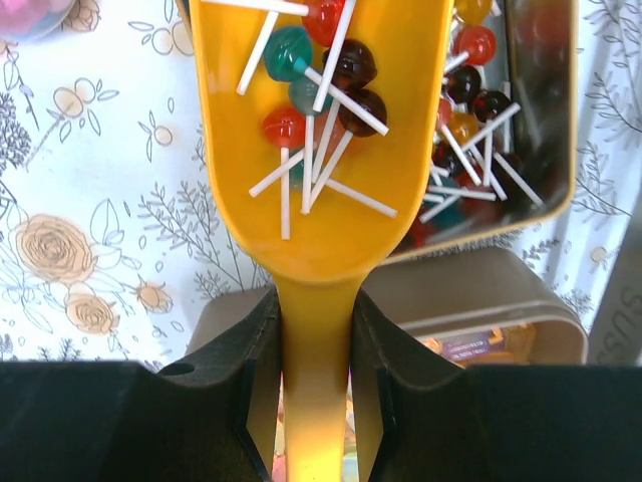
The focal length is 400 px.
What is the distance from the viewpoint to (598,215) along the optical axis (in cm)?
20.1

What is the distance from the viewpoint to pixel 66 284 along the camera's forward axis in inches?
8.36

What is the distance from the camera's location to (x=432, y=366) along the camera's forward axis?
0.076 metres

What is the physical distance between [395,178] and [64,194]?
0.546ft

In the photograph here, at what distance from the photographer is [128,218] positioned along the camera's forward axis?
19.7 cm

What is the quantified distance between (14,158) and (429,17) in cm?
19.2

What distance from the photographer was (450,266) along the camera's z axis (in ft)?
0.641

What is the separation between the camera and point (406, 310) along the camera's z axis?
168mm

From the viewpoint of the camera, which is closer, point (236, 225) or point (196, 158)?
point (236, 225)

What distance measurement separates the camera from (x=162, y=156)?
184 millimetres

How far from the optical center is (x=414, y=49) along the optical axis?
100 mm

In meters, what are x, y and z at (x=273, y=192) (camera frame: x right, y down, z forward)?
(-0.014, -0.016, 0.117)

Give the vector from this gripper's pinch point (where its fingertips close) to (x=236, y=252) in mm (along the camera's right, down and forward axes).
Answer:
(-43, -15, 57)

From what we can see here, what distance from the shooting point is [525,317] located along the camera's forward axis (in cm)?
15.7

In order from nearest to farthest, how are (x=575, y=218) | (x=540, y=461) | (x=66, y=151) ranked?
1. (x=540, y=461)
2. (x=66, y=151)
3. (x=575, y=218)

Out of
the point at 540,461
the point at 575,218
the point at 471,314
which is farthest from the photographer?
the point at 575,218

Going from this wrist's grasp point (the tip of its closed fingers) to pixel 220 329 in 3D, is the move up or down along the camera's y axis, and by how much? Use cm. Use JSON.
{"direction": "down", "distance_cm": 2.1}

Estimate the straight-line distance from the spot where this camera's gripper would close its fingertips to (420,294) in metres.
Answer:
0.055

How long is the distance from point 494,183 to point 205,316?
6.08 inches

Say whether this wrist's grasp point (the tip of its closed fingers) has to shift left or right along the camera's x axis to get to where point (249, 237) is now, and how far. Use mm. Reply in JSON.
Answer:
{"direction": "left", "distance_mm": 18}

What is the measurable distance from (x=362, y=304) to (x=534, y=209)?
0.085 m

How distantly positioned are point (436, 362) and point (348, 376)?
51 mm

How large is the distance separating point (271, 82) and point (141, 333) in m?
0.175

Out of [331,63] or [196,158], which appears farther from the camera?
[196,158]

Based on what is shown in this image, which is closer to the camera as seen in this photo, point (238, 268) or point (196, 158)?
point (196, 158)

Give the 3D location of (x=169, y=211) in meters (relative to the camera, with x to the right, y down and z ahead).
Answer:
(-0.076, -0.017, 0.195)

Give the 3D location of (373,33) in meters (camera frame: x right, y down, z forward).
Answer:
(0.014, -0.059, 0.108)
